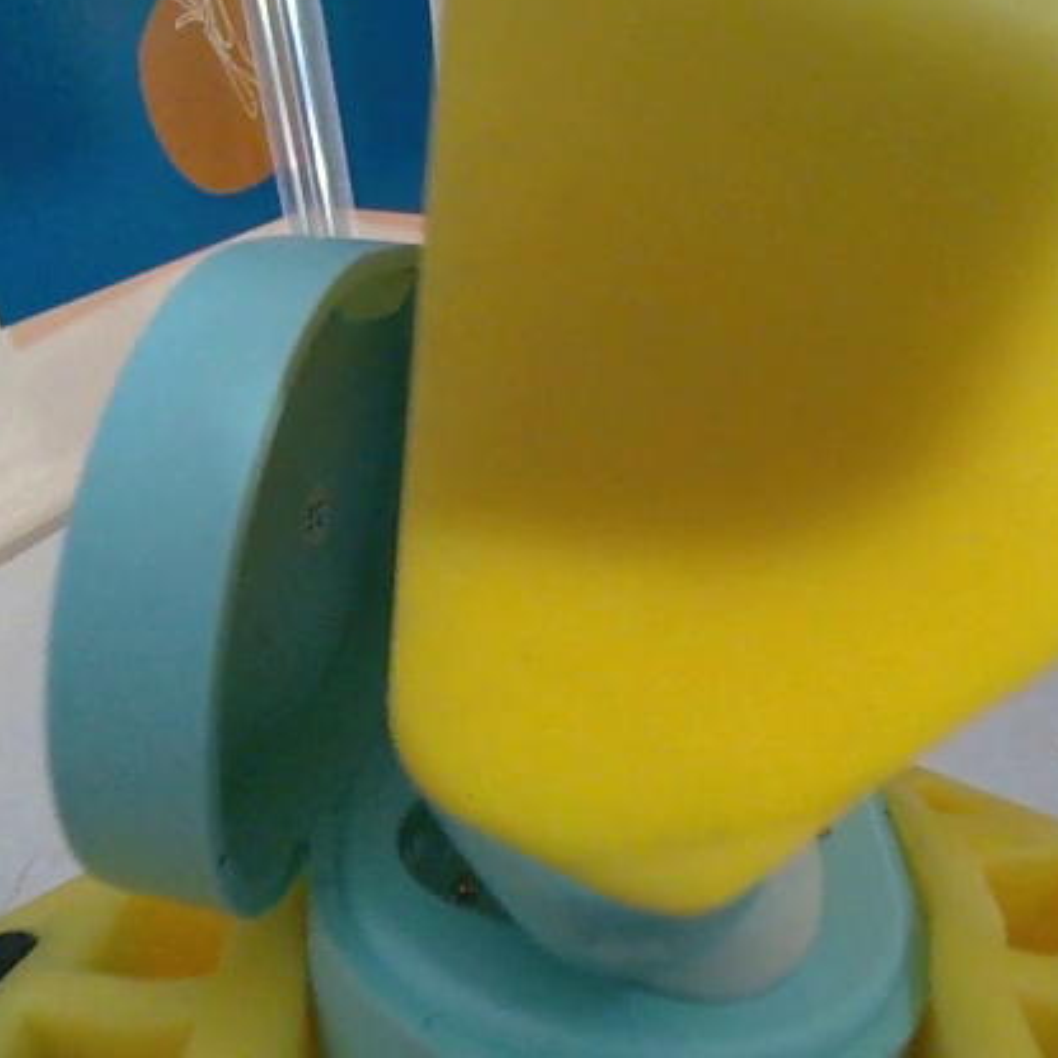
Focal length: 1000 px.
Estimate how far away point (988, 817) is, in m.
0.073
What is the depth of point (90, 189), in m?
0.642
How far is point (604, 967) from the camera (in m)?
0.049
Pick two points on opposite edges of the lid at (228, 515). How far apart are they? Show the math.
Actual size ≈ 3.4 cm
Endpoints: (201, 903), (247, 246)
Size in pixels = √((247 - 201)² + (903 - 246)²) = 659 px
